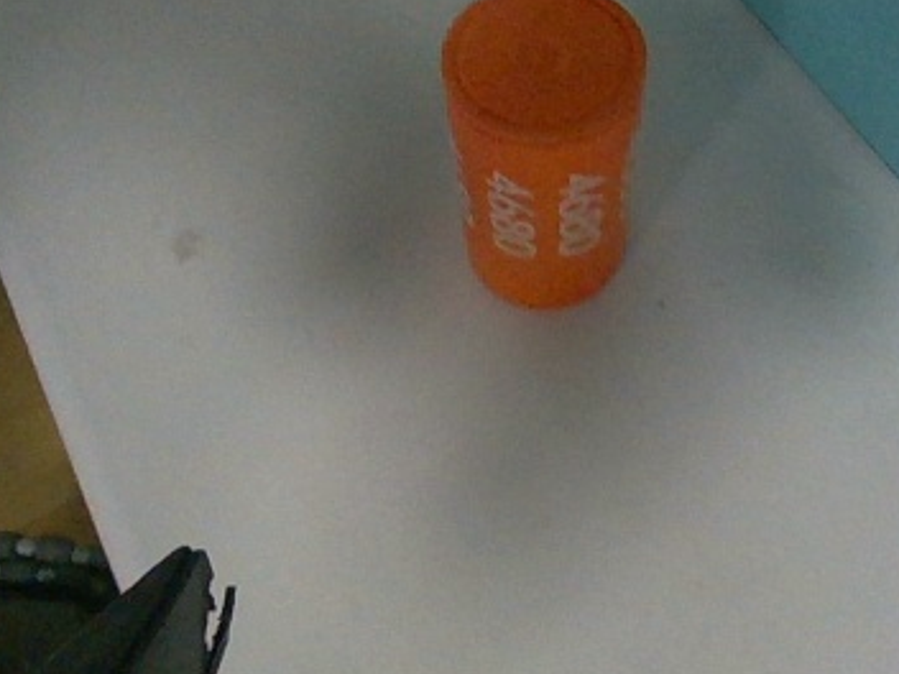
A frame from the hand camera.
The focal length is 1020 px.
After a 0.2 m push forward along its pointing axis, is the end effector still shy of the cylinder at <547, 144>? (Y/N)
N.

